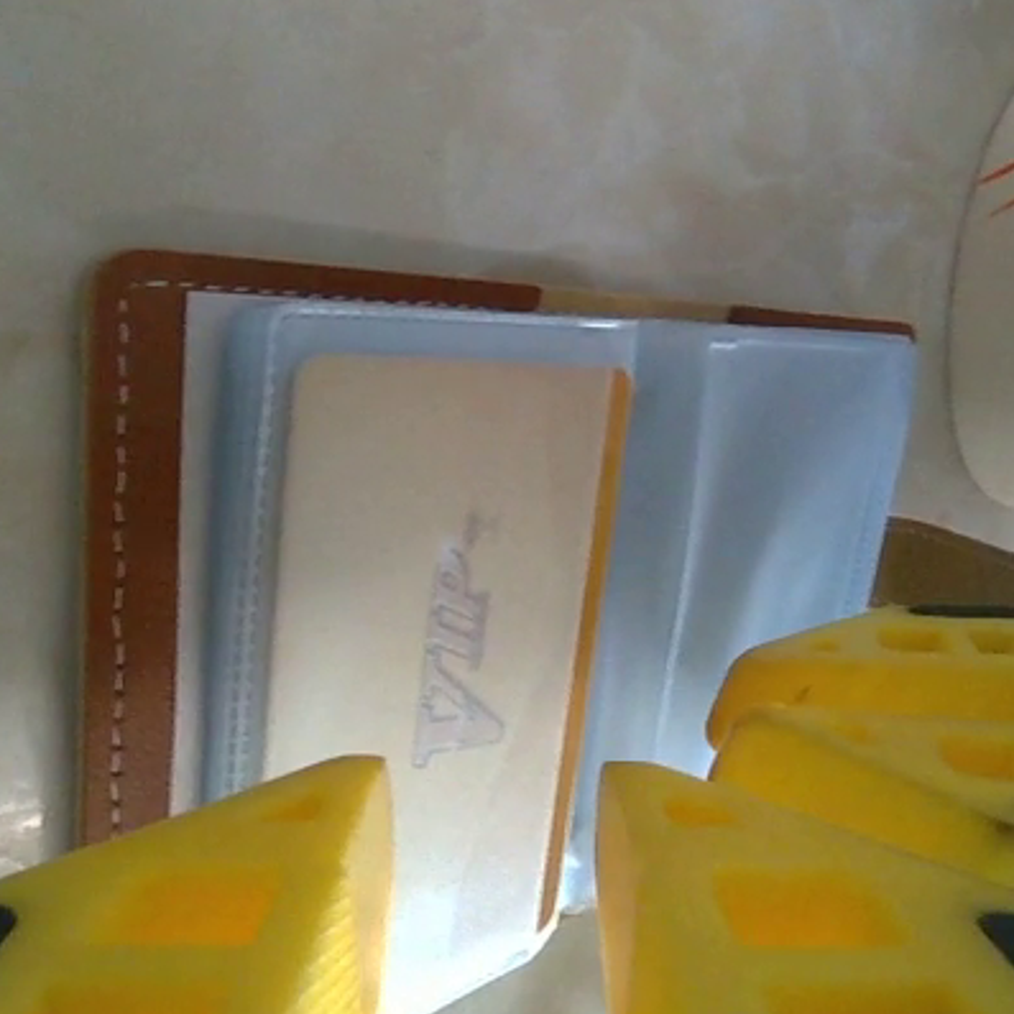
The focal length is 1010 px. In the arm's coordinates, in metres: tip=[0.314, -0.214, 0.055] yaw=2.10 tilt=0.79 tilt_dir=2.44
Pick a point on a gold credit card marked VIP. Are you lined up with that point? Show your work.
Gold credit card marked VIP: pixel (430, 560)
Spot straight below the gripper: (322, 705)
Gap right in the picture ~ 0.015 m
Gap up in the picture ~ 0.013 m
Picture right, in the arm's axes = (cos(yaw), sin(yaw)) = (cos(2.10), sin(2.10)) = (-0.505, 0.863)
Picture up, in the arm's axes = (-sin(yaw), cos(yaw)) = (-0.863, -0.505)
Move = gap right * picture right + gap up * picture up = 0.015 * (-0.505, 0.863) + 0.013 * (-0.863, -0.505) = (-0.019, 0.006) m
New position = tip + move = (0.314, -0.214) + (-0.019, 0.006) = (0.295, -0.208) m
Length of the move = sqrt((-0.019)**2 + 0.006**2) = 0.01992 m
Lined up (within 0.02 m)? 0.01992 < 0.02, so yes
